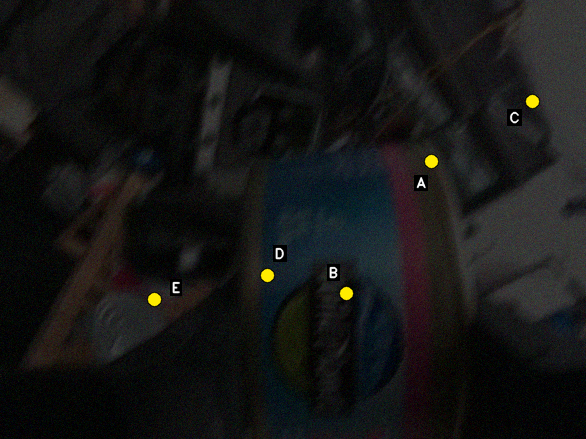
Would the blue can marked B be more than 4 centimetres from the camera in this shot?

Yes

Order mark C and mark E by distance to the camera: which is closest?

Mark E

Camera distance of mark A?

8.9 centimetres

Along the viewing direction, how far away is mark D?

7.9 centimetres

